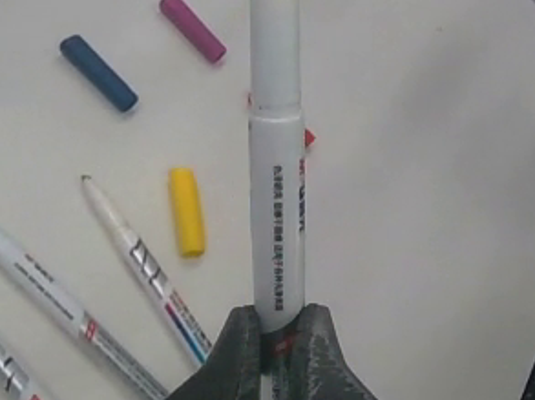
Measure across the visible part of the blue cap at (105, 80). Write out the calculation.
True span ≈ 4.4 cm
Opposite edges: (64, 39), (133, 107)
Apparent span = √((133 − 64)² + (107 − 39)²) = 97 px
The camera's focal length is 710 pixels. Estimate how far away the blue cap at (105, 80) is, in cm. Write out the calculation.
Depth = focal length × true span / apparent span = 710 × 4.4 / 97 = 32.2 cm
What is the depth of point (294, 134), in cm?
12.2
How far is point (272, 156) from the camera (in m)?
0.122
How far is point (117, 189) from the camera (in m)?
0.316
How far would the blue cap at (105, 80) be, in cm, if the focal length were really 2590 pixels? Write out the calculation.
Depth = focal length × true span / apparent span = 2590 × 4.4 / 97 = 117.5 cm
